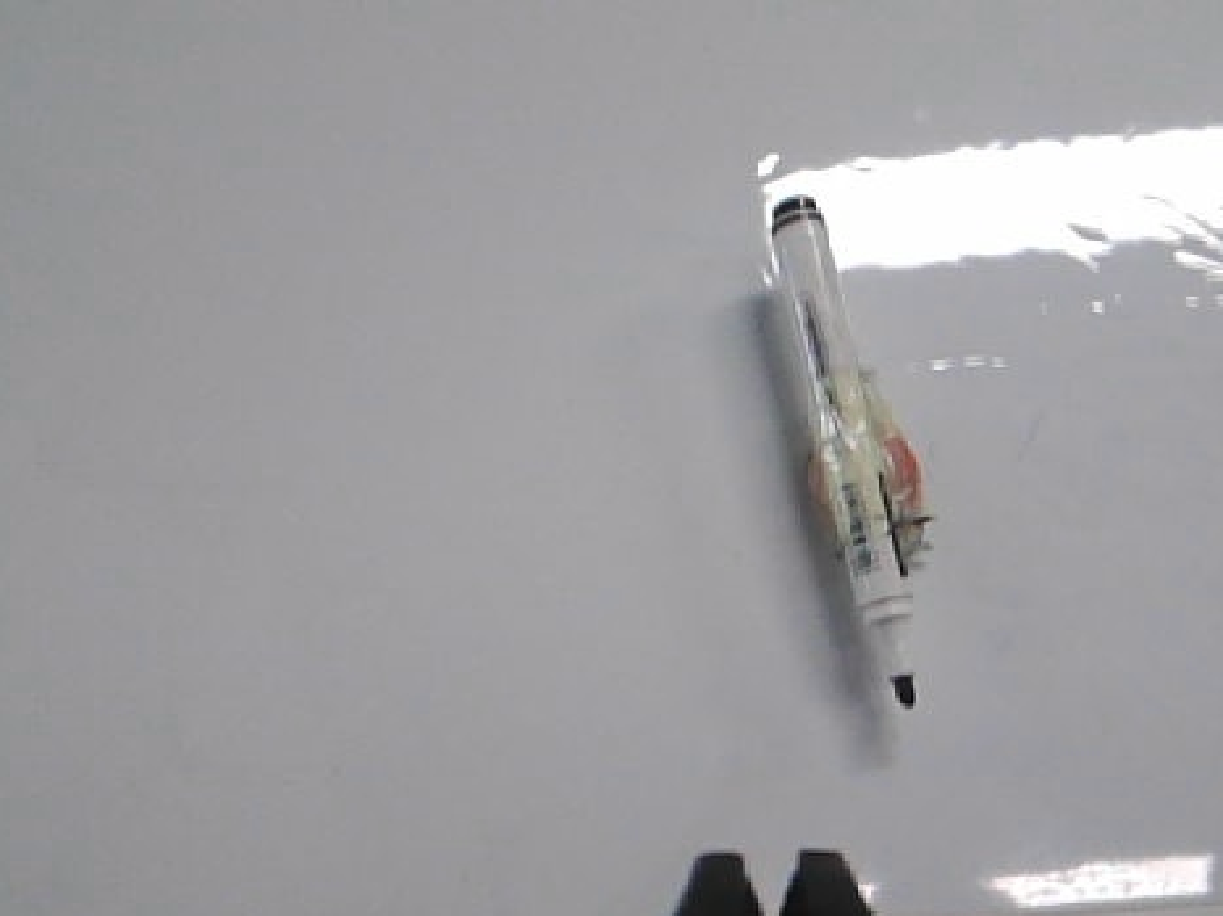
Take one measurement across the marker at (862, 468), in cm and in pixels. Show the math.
Actual span ≈ 11.3 cm
Endpoints: (771, 213), (913, 611)
Apparent span = sqrt((913 - 771)^2 + (611 - 213)^2) = 423 px
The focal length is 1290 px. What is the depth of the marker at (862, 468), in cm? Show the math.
Distance from the camera = focal length * actual span / apparent span = 1290 * 11.3 / 423 = 34.5 cm
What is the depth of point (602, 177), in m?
0.37
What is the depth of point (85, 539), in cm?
33.2
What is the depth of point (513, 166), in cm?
37.2
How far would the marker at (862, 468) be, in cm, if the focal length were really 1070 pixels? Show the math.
Distance from the camera = focal length * actual span / apparent span = 1070 * 11.3 / 423 = 28.6 cm
